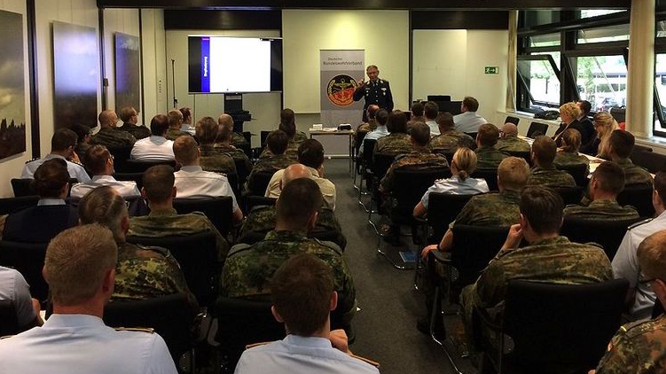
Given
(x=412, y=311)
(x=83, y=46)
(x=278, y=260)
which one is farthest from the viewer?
(x=83, y=46)

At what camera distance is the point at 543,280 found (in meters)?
2.74

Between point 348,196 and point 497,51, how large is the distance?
6.35m

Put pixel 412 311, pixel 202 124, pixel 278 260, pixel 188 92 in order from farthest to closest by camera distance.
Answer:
pixel 188 92, pixel 202 124, pixel 412 311, pixel 278 260

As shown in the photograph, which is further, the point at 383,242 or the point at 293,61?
the point at 293,61

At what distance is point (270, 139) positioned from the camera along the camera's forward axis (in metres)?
5.87

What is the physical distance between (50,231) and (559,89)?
1072 centimetres

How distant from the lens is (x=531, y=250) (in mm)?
2800

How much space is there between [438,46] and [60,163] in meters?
10.7

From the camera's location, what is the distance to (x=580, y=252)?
9.01 ft

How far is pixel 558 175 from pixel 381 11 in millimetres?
8234

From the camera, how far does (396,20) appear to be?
12.7m

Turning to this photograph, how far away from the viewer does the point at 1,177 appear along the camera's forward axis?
617 centimetres

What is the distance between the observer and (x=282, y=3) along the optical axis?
9.38 m

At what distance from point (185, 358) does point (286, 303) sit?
1.42 meters

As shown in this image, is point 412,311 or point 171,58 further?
point 171,58

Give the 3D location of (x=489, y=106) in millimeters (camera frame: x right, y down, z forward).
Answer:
(3226, -1649, 13919)

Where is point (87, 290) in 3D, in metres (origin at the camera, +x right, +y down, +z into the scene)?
(-0.64, 0.27, 1.78)

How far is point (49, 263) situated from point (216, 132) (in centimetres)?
503

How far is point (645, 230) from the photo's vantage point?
317cm

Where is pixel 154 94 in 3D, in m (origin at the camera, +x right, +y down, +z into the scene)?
(-3.26, -1.70, 12.53)

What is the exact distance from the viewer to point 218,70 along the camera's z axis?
12383 mm

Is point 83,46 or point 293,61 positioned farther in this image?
point 293,61
